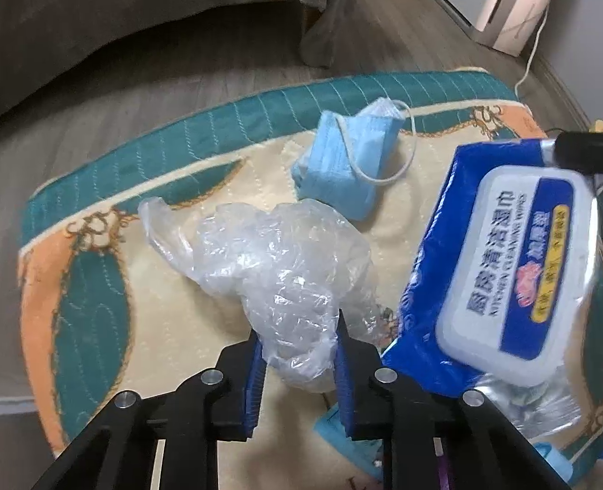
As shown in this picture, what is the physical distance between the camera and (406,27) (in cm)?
66.2

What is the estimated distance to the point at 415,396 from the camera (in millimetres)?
66

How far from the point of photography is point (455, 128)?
20.1 centimetres

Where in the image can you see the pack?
(513, 269)

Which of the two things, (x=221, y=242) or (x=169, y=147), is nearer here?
(x=221, y=242)

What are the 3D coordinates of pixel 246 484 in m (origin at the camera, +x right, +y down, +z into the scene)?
(-0.031, 0.138, 0.123)

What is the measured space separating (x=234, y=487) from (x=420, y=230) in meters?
0.197

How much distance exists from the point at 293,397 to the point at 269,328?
7.0 centimetres

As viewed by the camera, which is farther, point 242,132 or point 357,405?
point 242,132

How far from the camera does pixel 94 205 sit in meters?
0.167

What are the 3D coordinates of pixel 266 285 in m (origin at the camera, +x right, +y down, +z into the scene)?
(-0.012, 0.015, 0.103)

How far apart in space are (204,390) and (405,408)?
0.053 metres

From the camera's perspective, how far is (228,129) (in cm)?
18.7

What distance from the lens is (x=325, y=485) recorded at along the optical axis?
125mm

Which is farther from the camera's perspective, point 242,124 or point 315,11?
point 315,11

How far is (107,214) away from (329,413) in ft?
0.611

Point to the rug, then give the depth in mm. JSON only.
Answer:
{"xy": [78, 278], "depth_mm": 155}

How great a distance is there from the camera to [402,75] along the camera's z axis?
0.697 ft

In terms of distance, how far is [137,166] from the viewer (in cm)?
17.7
